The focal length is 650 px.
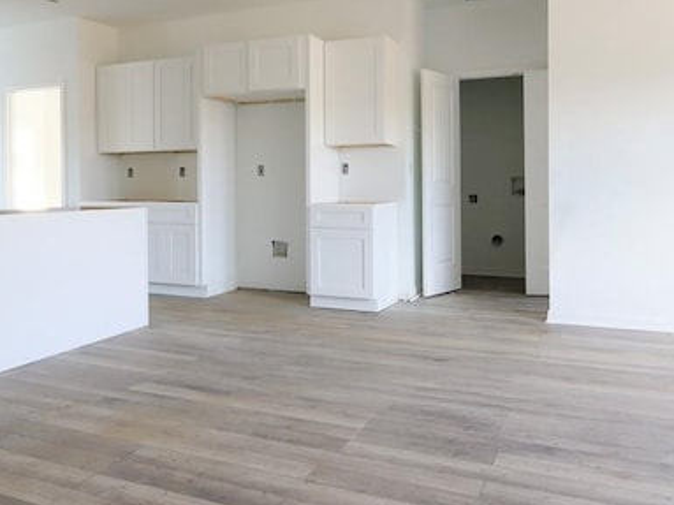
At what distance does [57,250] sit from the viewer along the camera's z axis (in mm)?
4063

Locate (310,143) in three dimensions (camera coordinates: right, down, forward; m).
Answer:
(-0.25, -0.99, 5.87)

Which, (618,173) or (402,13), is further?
(402,13)

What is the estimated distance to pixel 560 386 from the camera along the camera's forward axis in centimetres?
354

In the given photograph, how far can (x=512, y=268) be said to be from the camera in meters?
7.99

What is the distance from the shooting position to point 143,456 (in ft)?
8.31

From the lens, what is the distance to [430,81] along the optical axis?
6399mm

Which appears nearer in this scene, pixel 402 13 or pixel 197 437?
pixel 197 437

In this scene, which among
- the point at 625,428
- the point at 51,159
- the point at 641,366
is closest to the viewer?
the point at 625,428

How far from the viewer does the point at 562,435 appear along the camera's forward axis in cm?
283

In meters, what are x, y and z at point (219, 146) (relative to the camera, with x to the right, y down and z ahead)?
(-1.22, -1.08, 6.59)

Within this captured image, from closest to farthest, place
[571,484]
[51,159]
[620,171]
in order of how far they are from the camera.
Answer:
[571,484]
[620,171]
[51,159]

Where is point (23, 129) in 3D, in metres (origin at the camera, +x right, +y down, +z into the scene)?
(-3.62, -1.42, 7.26)

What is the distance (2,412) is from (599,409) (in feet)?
9.33

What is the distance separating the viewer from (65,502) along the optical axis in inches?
84.4

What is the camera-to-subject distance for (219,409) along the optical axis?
10.2ft

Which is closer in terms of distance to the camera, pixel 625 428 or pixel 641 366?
pixel 625 428

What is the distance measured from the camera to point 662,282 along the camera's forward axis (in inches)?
195

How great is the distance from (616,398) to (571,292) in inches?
76.2

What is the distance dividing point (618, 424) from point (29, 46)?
6.85 m

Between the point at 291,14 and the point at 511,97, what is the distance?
3033 mm

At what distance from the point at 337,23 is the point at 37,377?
14.1 feet

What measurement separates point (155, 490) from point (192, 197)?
500 centimetres
